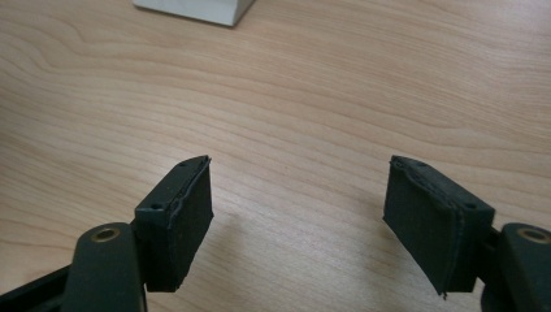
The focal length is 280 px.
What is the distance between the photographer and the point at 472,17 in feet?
0.543

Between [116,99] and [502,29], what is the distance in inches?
8.64

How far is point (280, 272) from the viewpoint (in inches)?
4.19

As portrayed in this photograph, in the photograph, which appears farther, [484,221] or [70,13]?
[70,13]

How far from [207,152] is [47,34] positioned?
0.152 m

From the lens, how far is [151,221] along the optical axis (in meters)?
0.064

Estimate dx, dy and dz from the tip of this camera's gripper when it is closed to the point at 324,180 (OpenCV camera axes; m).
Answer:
(0.013, 0.004, 0.011)

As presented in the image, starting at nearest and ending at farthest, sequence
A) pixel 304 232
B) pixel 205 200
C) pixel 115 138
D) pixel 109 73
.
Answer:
pixel 205 200 → pixel 304 232 → pixel 115 138 → pixel 109 73

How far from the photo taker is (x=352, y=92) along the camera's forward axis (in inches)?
5.70

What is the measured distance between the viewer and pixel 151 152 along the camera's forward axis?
0.445ft

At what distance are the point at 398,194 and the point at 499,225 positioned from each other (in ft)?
0.185

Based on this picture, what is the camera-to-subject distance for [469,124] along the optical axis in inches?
5.18

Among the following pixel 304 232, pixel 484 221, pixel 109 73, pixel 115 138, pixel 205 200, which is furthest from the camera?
pixel 109 73

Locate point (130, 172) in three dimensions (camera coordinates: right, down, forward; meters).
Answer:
(-0.067, 0.008, 0.131)

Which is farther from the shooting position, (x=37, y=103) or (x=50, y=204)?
(x=37, y=103)

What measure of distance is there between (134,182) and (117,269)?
85 mm

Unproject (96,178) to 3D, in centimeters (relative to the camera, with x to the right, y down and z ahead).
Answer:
(-8.3, 1.1, 13.1)

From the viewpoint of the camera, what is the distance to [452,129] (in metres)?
0.131

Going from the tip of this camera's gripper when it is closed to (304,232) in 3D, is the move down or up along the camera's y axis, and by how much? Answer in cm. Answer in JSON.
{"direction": "down", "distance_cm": 2.4}

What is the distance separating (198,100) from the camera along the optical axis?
0.149 meters

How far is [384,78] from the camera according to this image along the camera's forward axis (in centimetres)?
14.8

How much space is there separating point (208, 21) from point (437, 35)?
0.138 metres

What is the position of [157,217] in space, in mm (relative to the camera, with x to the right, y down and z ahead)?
(-26, 14, 63)

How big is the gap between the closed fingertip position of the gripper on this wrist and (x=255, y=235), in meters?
0.031

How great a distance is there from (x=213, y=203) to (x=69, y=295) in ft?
0.246

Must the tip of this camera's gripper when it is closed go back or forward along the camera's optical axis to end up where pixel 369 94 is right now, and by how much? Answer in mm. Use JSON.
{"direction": "forward", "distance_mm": 31}
